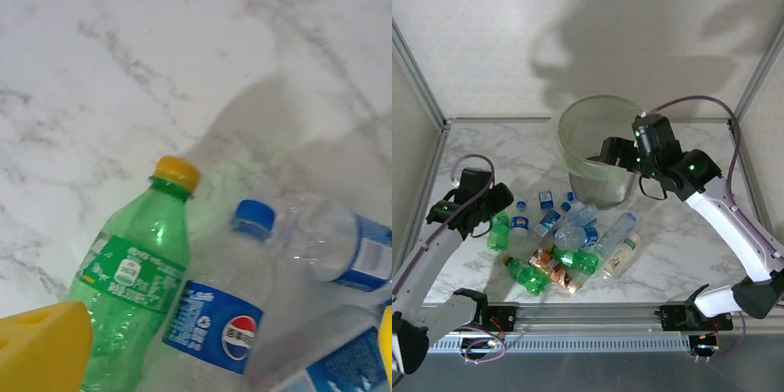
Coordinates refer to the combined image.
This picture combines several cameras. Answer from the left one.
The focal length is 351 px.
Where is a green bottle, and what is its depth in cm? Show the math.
Pixel: (136, 286)
Edge pixels: (79, 266), (170, 305)
Size in pixels = sqrt((170 - 79)**2 + (305 - 266)**2) = 99 px
Actual size ~ 5.7 cm
Depth = focal length * actual size / size in pixels = 351 * 5.7 / 99 = 20.2 cm
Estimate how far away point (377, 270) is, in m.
0.253
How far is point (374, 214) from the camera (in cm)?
32.4
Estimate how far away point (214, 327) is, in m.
0.208
